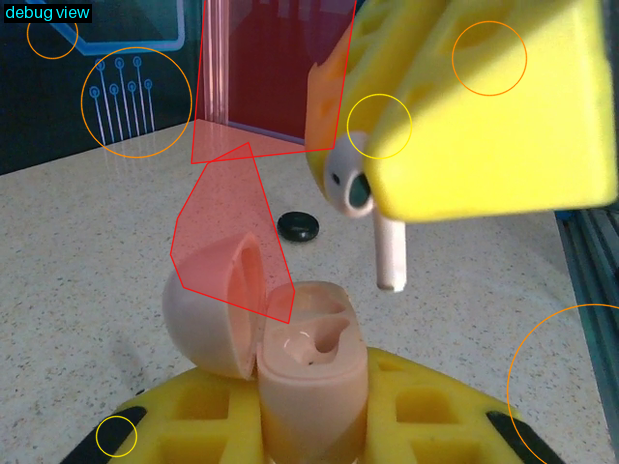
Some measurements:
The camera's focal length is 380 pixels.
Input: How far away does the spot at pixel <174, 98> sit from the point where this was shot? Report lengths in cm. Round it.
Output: Roughly 74 cm.
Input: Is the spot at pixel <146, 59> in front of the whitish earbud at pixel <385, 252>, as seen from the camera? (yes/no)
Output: No.
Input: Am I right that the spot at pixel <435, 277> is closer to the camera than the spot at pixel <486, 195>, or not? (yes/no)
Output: No.
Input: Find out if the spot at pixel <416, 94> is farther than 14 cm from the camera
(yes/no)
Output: No.
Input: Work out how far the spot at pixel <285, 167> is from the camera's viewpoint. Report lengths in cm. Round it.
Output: Roughly 63 cm.
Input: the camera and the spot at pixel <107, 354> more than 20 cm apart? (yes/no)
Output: Yes.
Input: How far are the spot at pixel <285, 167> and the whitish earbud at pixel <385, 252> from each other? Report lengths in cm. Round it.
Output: Roughly 57 cm.
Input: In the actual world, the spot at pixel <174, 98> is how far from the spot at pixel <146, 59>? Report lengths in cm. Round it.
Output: Roughly 10 cm.
